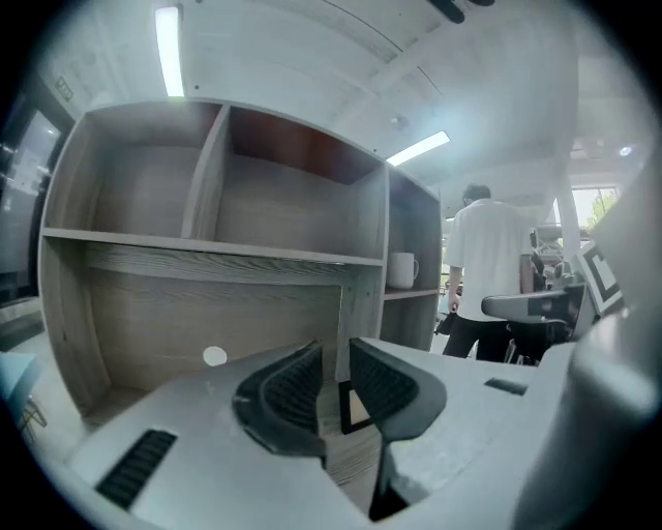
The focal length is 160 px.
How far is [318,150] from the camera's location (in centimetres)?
26.6

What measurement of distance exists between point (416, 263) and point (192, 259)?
0.54 meters

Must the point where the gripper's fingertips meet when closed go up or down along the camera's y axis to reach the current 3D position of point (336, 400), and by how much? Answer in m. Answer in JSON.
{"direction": "down", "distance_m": 0.284}

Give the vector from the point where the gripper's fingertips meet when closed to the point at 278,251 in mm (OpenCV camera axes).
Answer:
(-78, -69, 84)

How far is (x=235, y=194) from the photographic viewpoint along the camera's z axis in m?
0.27

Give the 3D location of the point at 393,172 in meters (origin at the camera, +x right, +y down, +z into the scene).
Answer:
(0.137, -0.205, 0.311)

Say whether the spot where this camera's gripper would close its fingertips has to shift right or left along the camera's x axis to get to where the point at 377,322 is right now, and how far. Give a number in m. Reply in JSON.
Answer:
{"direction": "right", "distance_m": 0.077}

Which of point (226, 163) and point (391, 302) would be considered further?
point (391, 302)

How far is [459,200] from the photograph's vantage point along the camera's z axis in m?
2.88

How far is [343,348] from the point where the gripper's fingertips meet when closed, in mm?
310

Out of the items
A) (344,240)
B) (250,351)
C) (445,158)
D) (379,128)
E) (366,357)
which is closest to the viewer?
(366,357)

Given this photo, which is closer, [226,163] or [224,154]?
[224,154]

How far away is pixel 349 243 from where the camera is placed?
1.270ft

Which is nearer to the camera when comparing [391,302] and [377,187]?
[377,187]

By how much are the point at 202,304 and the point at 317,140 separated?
1.242 ft

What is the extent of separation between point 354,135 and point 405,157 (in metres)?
0.81

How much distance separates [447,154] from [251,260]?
288.7 centimetres

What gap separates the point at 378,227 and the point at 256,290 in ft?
0.92

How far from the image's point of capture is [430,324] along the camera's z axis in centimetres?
41.6

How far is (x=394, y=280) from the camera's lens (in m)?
0.38

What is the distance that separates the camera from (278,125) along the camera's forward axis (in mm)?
200

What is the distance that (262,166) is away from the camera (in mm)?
294

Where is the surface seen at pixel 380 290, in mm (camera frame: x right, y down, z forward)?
(90, 52, 287)

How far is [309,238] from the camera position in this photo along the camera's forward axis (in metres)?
0.35

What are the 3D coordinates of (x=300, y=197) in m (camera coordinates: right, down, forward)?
(-0.075, -0.152, 0.341)

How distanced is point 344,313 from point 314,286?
10.4cm

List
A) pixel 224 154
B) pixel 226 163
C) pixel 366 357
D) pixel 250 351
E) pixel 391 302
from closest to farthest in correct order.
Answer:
pixel 366 357
pixel 224 154
pixel 226 163
pixel 250 351
pixel 391 302
